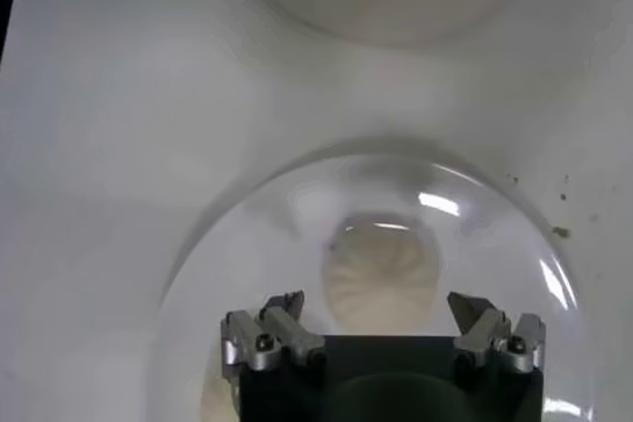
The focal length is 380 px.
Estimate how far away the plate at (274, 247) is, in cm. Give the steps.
Physical size ≈ 30.7 cm
Edges: (169, 288), (571, 287)
Size in pixels = √((571 - 169)² + (288 - 287)²) = 402 px
Distance from the camera = focal length · physical size / size in pixels = 380 · 30.7 / 402 = 29.0 cm
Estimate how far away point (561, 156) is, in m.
0.33
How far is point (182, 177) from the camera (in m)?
0.29
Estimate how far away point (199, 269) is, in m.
0.27
